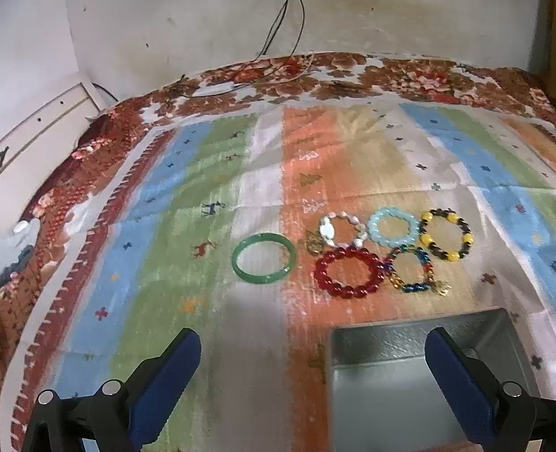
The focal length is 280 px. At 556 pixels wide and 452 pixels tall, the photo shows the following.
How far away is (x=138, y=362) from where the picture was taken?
0.224m

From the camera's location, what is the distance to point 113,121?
82.3 cm

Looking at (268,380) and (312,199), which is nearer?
(268,380)

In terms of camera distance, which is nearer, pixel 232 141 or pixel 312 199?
pixel 312 199

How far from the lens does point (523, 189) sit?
0.340 metres

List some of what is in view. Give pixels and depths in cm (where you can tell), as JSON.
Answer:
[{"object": "white bead bracelet", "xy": [343, 231]}, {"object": "green bangle", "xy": [264, 258]}, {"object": "white headboard", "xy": [17, 156]}, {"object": "open metal tin", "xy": [394, 407], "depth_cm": 16.4}, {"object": "floral blanket", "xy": [398, 75], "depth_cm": 78.1}]

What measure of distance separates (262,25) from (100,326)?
1038 mm

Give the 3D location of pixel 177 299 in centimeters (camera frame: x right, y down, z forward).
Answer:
(-11.1, 7.7, 28.0)

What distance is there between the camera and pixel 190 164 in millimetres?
515

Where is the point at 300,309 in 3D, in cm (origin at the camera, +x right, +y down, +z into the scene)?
(2.1, 7.9, 25.2)

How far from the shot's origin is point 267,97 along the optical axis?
76.8cm

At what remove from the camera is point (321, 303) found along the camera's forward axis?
10.05 inches

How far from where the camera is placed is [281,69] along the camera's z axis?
881 mm

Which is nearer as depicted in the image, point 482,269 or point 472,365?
point 472,365

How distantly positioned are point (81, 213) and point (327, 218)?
49.1cm

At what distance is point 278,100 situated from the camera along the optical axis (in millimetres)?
737

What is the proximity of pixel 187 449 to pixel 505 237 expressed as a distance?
0.426m

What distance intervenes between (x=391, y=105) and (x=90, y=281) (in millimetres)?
751
